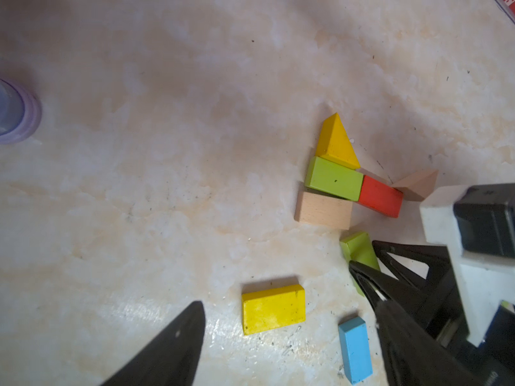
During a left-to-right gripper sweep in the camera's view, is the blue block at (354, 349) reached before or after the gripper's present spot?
After.
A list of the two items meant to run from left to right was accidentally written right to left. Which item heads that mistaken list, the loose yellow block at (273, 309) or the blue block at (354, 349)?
The blue block.
